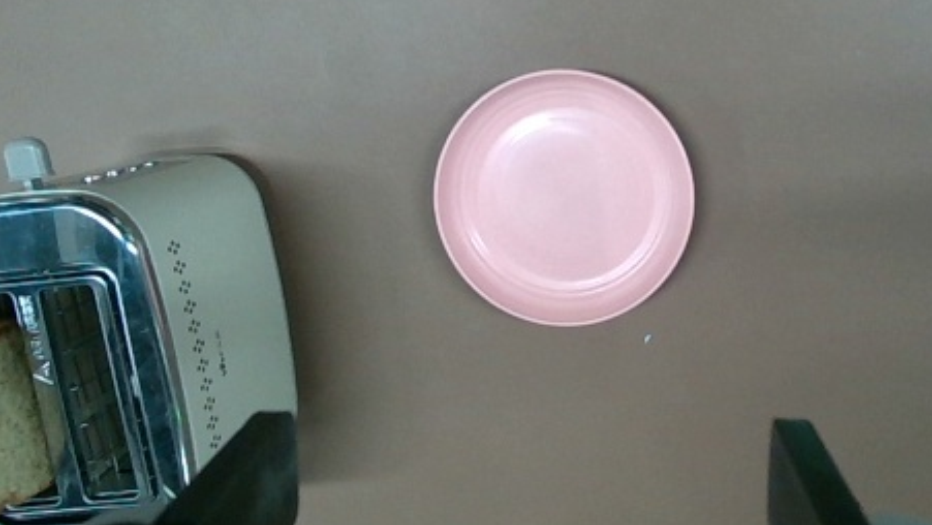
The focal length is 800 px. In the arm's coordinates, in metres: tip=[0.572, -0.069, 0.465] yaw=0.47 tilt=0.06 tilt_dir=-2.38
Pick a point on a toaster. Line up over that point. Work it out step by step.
Toaster: at (135, 273)
Going straight down, the gripper lands at: (607, 176)
Error right in the image ≈ -0.278 m
Error up in the image ≈ -0.033 m
Image right, in the arm's axes = (cos(yaw), sin(yaw)) = (cos(0.47), sin(0.47)) = (0.892, 0.453)
Image up, in the arm's axes = (-sin(yaw), cos(yaw)) = (-0.453, 0.892)
Move = error right × image right + error up × image up = -0.278 × (0.892, 0.453) + (-0.033) × (-0.453, 0.892) = (-0.233, -0.155) m
New position = tip + move = (0.572, -0.069) + (-0.233, -0.155) = (0.339, -0.224) m
Length of the move = √((-0.233)² + (-0.155)²) = 0.280 m
Lined up to begin with (within 0.02 m)? 0.280 ≥ 0.02, so no
